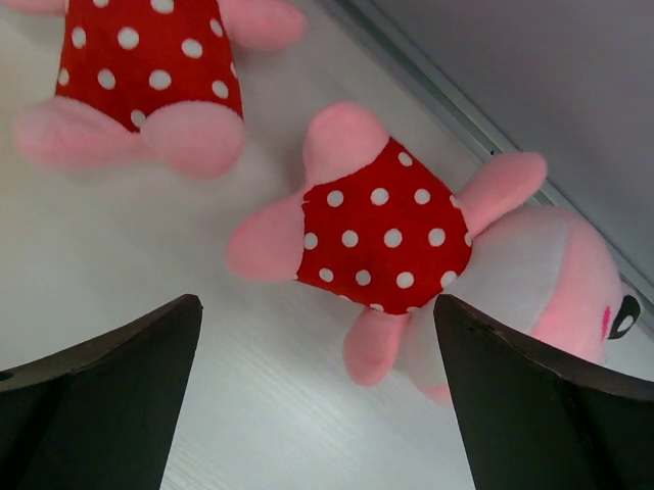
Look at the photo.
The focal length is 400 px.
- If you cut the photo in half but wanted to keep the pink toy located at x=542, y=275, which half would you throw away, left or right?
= left
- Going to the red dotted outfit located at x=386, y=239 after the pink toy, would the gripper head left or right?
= left
